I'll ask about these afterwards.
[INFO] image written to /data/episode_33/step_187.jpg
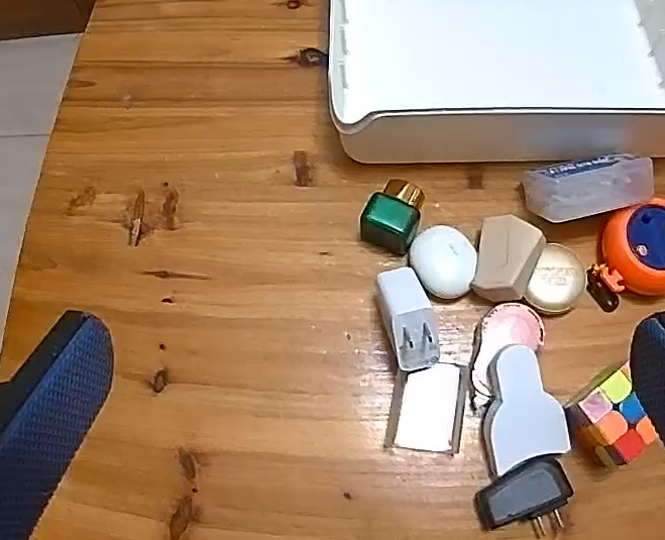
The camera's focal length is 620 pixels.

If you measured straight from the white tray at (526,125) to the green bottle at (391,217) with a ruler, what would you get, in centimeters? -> They're about 11.6 cm apart.
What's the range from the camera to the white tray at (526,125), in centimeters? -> 41.4 cm or so.
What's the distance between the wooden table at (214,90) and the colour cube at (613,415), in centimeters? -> About 40.4 cm apart.
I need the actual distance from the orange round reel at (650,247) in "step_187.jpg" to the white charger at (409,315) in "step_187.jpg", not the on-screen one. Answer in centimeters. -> Around 19.1 cm, point to point.
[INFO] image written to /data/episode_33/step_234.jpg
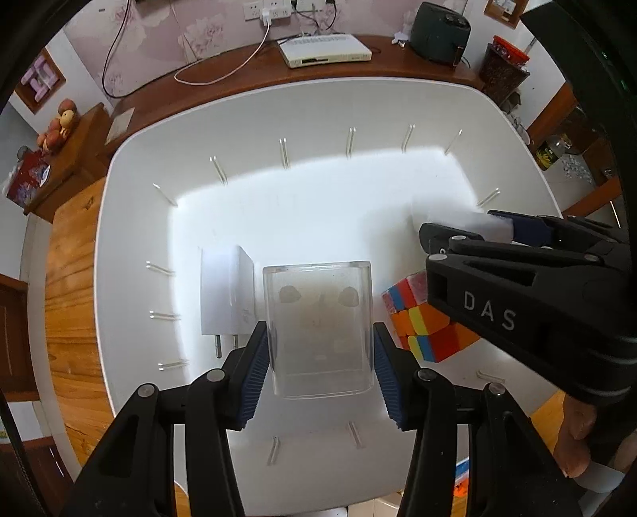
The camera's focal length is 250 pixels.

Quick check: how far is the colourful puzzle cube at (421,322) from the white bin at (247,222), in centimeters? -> Somewhere around 15.0 cm.
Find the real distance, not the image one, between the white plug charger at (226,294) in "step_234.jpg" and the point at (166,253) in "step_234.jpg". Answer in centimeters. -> Straight line: 9.1 cm.
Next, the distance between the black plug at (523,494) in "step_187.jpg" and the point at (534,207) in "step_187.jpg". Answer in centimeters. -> My estimate is 20.5 cm.
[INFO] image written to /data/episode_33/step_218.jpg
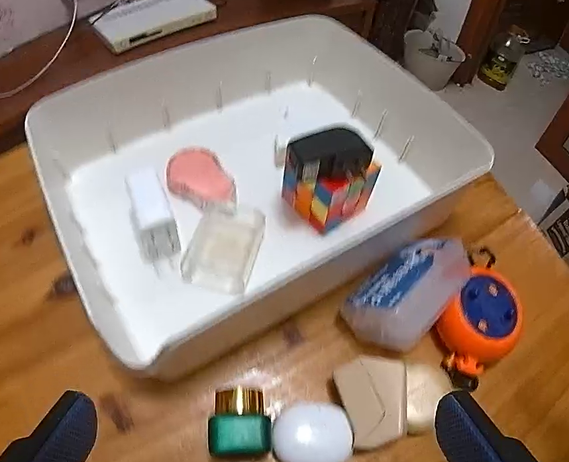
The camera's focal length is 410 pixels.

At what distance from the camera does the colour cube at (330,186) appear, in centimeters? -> Estimated at 29.1 cm.
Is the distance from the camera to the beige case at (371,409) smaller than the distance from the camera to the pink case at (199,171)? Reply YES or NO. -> YES.
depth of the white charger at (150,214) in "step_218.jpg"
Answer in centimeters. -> Approximately 27.5 cm.
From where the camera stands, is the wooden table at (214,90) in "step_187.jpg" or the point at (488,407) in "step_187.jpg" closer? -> The point at (488,407) in "step_187.jpg" is in front.
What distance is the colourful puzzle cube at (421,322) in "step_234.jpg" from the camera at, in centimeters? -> Roughly 12.5 cm from the viewpoint.
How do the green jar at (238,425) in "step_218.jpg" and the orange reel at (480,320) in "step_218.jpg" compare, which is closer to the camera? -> That would be the green jar.
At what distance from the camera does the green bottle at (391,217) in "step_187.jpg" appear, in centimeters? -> Roughly 42.6 cm.
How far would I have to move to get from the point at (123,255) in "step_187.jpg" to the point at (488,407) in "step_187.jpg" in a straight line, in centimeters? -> That's roughly 29.0 cm.
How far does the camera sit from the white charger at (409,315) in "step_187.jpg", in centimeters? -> About 37.3 cm.
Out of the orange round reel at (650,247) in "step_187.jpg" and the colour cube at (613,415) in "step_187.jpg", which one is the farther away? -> That would be the orange round reel.
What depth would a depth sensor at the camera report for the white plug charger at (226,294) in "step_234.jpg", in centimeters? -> Maybe 13.5 cm.
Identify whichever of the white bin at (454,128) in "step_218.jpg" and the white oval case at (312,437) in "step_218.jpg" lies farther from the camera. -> The white bin, I'd say.
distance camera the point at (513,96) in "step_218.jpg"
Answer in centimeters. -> Its depth is about 169.6 cm.
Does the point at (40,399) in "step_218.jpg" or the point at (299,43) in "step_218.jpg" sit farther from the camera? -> The more distant is the point at (299,43) in "step_218.jpg".
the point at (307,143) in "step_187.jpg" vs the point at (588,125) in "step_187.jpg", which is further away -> The point at (307,143) in "step_187.jpg" is more distant.
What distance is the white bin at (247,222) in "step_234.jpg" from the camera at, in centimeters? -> That's 19.2 cm.
